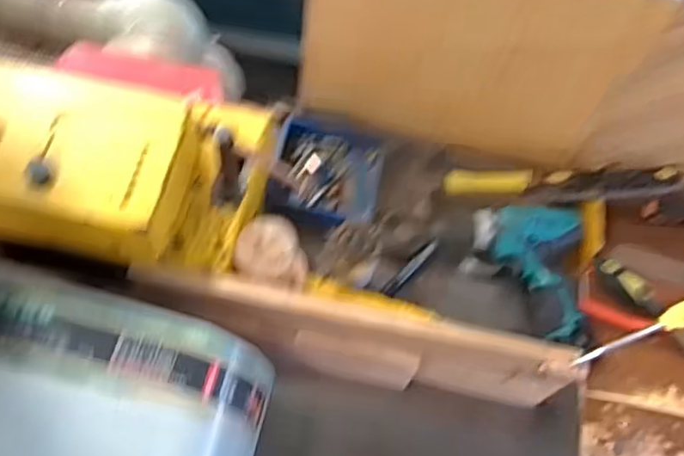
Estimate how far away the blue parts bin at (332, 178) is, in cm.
81.5
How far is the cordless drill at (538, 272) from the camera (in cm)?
75.1
